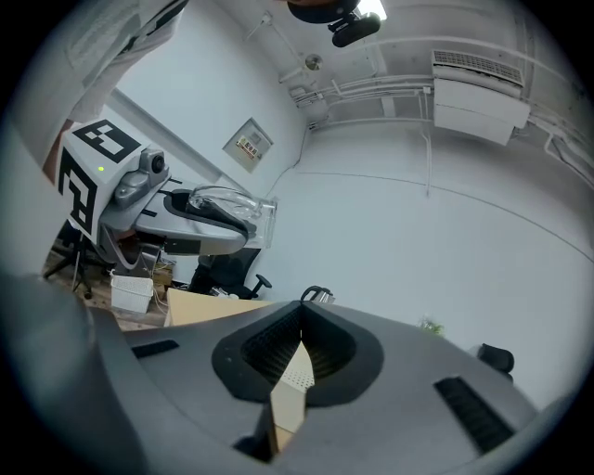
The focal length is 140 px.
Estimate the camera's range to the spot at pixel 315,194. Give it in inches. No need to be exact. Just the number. 59
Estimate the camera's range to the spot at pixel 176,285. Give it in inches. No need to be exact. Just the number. 46
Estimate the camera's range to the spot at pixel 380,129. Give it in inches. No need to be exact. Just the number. 52
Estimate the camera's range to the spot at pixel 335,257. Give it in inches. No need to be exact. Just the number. 44
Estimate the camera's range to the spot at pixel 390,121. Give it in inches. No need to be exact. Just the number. 48
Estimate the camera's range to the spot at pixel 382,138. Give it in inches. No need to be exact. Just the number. 50
